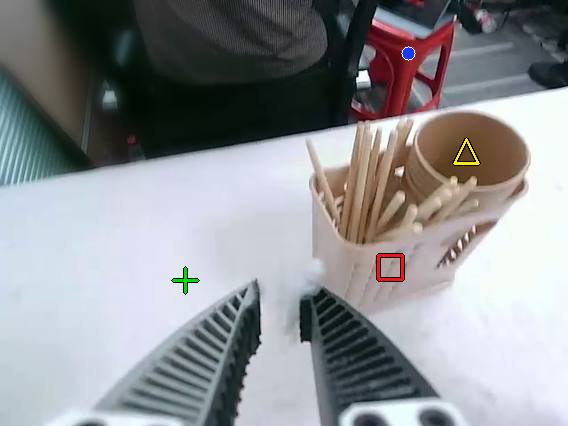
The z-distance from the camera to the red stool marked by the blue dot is 116 cm.
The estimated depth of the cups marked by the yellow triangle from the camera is 33 cm.
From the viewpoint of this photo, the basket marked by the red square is 31 cm away.
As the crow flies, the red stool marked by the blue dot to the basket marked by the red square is 102 cm.
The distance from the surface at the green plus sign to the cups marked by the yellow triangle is 28 cm.
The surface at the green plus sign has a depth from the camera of 39 cm.
